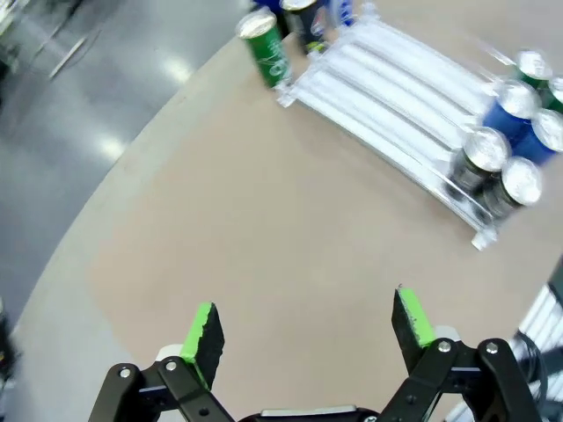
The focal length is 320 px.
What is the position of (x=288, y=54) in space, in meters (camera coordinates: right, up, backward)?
(0.012, 0.279, -0.506)

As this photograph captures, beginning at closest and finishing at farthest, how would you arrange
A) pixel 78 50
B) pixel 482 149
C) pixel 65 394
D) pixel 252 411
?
pixel 482 149
pixel 252 411
pixel 65 394
pixel 78 50

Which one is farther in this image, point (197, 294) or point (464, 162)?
point (197, 294)

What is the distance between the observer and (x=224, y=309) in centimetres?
43.4

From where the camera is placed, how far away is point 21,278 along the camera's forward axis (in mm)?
1672

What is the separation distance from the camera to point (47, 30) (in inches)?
76.35

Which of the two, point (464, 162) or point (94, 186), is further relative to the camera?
point (94, 186)

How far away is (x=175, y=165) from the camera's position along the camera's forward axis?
0.507 m

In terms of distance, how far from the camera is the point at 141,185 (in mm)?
1593

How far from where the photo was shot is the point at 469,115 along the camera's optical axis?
0.410 m

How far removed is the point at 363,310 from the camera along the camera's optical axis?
0.394 m

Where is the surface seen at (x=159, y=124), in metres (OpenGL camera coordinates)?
(-0.684, 0.510, -1.659)

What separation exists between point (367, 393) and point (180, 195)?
403 millimetres

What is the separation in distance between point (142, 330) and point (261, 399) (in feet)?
0.709

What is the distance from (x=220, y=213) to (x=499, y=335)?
44.2 cm

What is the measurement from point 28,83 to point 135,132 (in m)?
1.724

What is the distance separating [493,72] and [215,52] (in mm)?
1655

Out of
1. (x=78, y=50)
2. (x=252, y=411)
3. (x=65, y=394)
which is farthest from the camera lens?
(x=78, y=50)

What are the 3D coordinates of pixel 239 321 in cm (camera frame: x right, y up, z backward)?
(-5.8, -14.8, -42.6)

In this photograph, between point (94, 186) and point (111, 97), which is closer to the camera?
point (94, 186)

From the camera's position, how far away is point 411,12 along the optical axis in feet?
1.571

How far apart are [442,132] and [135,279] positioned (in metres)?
0.528

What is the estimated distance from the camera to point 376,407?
1.178 ft
